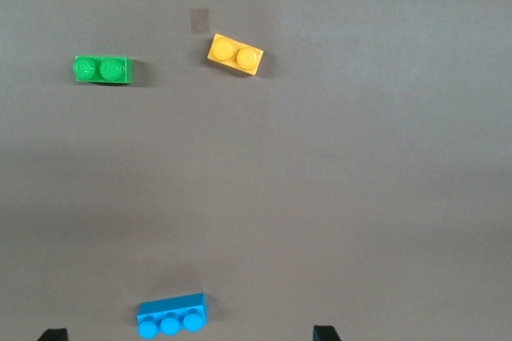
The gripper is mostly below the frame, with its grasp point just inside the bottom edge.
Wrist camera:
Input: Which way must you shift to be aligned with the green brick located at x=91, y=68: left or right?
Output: left
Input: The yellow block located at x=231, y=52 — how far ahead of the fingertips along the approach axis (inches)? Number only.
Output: 13.6
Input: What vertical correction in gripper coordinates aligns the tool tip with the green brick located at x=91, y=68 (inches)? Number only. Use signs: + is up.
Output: 6.5
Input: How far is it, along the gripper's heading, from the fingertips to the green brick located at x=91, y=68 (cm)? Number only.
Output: 33.9
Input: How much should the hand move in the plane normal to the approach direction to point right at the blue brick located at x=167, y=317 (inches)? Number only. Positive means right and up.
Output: -2.4, -6.4
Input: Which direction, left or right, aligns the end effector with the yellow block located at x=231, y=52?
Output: right
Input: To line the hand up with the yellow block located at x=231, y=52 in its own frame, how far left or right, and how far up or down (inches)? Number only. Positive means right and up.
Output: 0.9, 7.2
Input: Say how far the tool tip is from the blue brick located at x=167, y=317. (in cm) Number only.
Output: 42.3
